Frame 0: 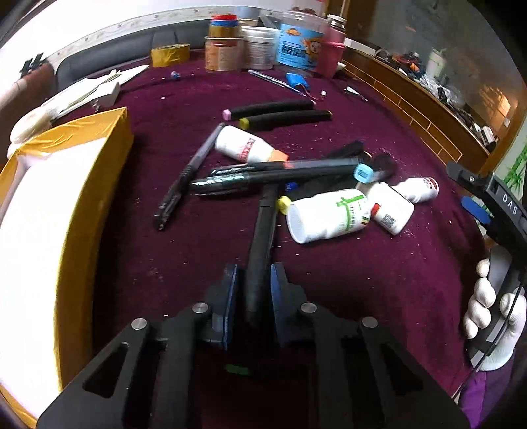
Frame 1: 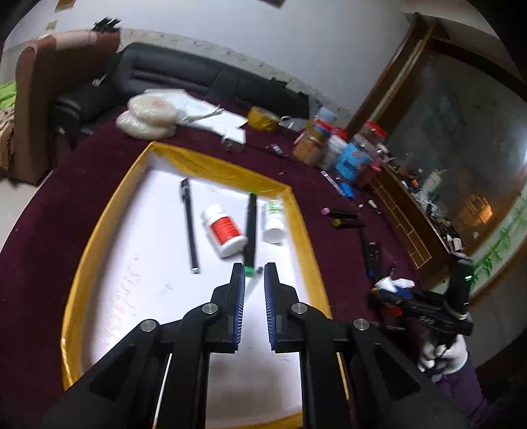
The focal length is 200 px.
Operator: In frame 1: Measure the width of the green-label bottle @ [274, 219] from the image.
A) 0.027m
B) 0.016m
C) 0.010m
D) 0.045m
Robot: A) 0.027m
